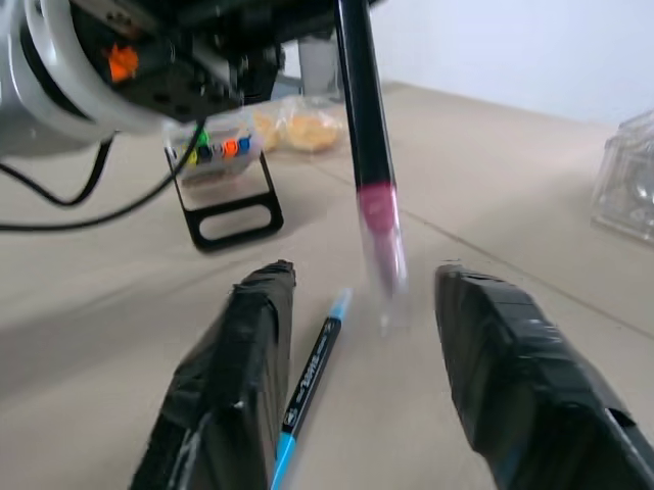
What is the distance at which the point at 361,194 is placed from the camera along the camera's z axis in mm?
89

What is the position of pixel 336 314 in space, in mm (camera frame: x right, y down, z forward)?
(8, 42, 243)

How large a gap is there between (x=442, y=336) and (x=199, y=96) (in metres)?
0.108

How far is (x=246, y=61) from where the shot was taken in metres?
0.144

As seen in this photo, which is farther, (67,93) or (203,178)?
(203,178)

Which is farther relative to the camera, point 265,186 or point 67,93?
point 265,186

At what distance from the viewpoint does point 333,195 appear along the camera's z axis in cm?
38.9

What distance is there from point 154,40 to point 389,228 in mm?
92

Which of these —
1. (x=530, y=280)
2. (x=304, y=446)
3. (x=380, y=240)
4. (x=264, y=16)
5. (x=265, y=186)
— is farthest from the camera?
(x=265, y=186)

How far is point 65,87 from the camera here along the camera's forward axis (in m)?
0.134

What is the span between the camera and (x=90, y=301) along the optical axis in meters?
0.273

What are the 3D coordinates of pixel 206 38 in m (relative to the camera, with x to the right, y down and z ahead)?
(-0.038, -0.067, 0.129)

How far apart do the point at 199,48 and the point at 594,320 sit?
10.04 inches

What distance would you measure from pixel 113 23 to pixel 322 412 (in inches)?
6.96

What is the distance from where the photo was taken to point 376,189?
88 millimetres

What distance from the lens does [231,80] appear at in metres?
0.139

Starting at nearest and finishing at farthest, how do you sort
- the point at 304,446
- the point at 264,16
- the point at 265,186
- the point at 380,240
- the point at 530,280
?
the point at 380,240, the point at 264,16, the point at 304,446, the point at 530,280, the point at 265,186

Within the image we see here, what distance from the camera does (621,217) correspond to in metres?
0.331

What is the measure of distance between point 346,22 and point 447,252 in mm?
226

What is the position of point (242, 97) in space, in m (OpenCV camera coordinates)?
(-0.029, -0.054, 0.145)

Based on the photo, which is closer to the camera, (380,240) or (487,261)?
(380,240)

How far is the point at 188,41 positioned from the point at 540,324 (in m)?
0.122

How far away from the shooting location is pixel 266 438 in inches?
2.54
